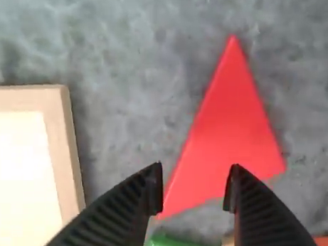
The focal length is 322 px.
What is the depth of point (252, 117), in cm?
14.9
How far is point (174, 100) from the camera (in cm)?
15.0
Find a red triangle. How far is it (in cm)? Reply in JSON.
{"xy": [228, 131], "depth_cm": 15.2}
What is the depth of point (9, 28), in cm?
14.3
